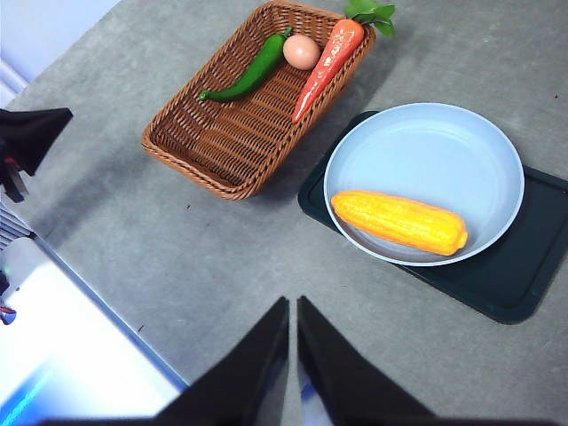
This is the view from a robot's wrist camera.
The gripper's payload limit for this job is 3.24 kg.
At what distance from the camera does the green pepper seen at <249, 76> appear? Tell me briefly.
Answer: 555 mm.
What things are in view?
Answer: Basket, green pepper, egg, carrot, corn, plate, black tray
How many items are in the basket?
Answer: There are three items in the basket.
What is the distance between the camera and pixel <265, 23>? Tell me briefly.
Answer: Its depth is about 580 mm.
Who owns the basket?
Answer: Can't tell from the photo
The corn seen at <399, 223> or the carrot seen at <327, 64>: which one is farther away from the camera? Tell me briefly.
Answer: The carrot is the farther one.
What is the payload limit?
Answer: The payload limit is 3.24 kg.
